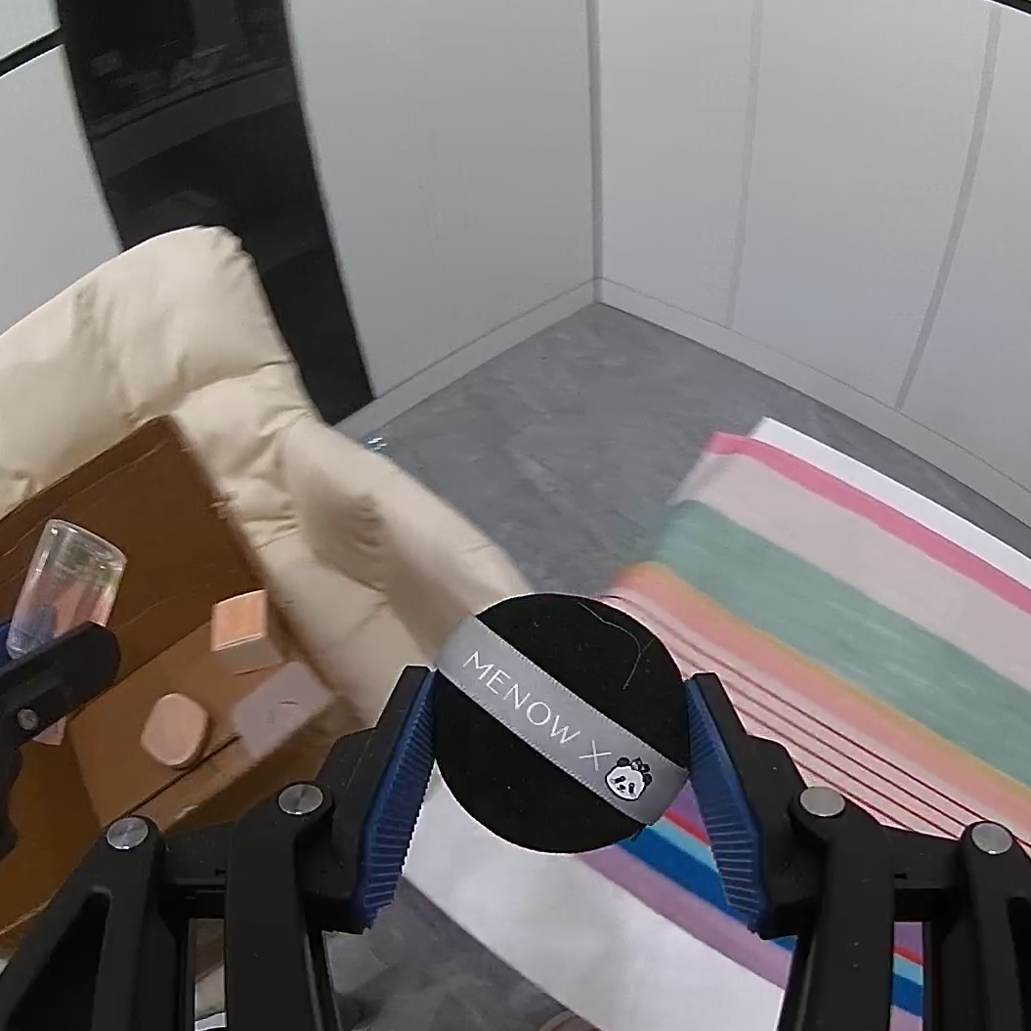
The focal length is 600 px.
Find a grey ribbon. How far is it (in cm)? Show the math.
Location: (569, 732)
Endpoints: (538, 751), (577, 696)
Size in pixels = √((577 - 538)² + (751 - 696)²) = 67 px
Actual size ≈ 1.3 cm
Distance from the camera = focal length · actual size / size in pixels = 600 · 1.3 / 67 = 11.6 cm
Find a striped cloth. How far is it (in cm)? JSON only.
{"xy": [927, 674], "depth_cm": 39.7}
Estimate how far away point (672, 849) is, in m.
0.336
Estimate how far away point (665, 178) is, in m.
1.222
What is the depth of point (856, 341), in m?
1.142
